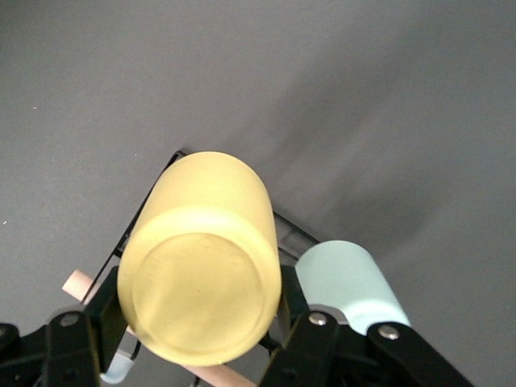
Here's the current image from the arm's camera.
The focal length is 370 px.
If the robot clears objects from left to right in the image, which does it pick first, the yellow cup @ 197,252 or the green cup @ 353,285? the yellow cup
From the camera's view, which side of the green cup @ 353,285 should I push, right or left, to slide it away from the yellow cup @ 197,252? left
